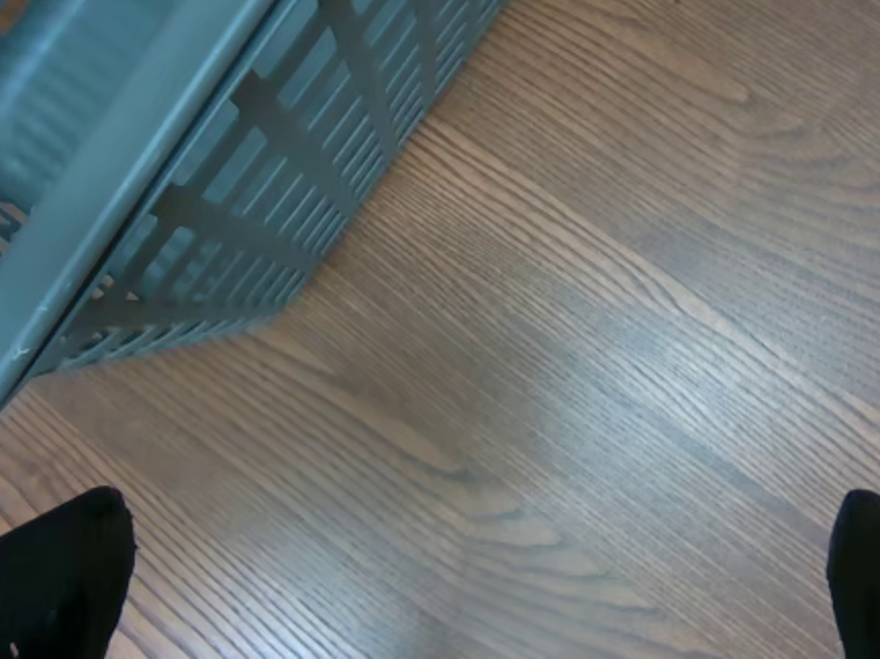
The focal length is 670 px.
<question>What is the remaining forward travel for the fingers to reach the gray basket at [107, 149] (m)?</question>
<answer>0.067</answer>
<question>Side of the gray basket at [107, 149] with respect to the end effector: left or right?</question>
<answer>left</answer>
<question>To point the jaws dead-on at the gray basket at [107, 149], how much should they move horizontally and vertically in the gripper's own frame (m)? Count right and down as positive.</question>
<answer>[-0.076, -0.038]</answer>
